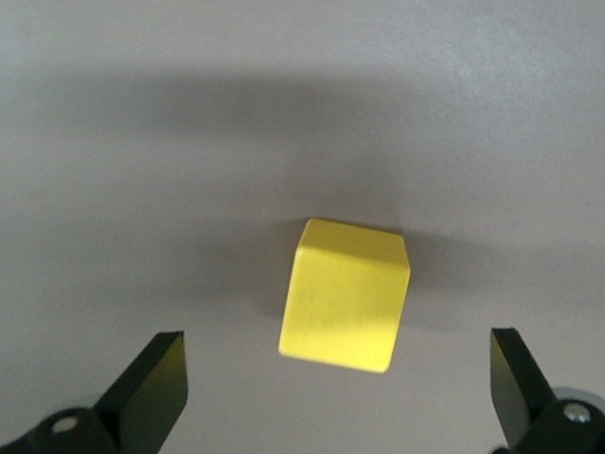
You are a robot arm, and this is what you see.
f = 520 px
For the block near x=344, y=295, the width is 5.0 cm.
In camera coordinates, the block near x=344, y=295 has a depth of 22.2 cm.
